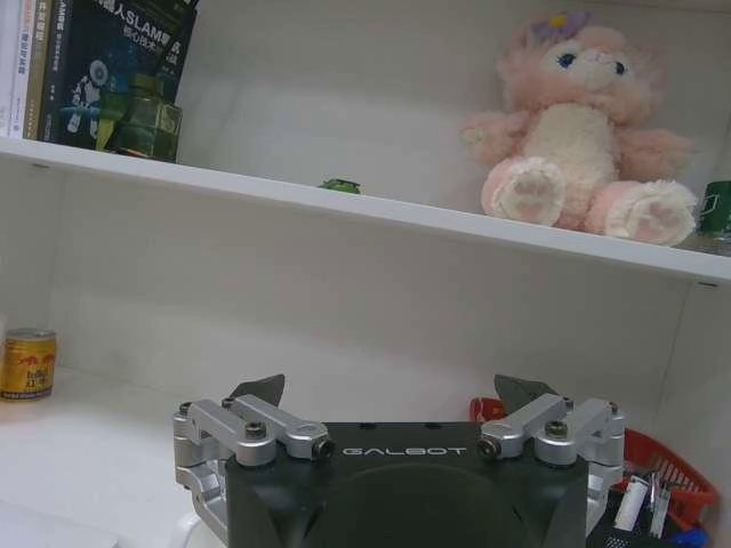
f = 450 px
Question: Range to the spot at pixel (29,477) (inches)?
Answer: 18.4 inches

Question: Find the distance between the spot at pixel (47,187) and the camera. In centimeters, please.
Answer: 71.1 centimeters

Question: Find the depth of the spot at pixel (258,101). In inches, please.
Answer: 26.7 inches

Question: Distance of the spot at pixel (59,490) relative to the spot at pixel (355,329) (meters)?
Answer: 0.395 meters

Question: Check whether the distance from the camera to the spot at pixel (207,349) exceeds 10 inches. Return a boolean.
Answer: True

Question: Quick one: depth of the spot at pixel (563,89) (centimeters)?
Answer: 49.4 centimeters

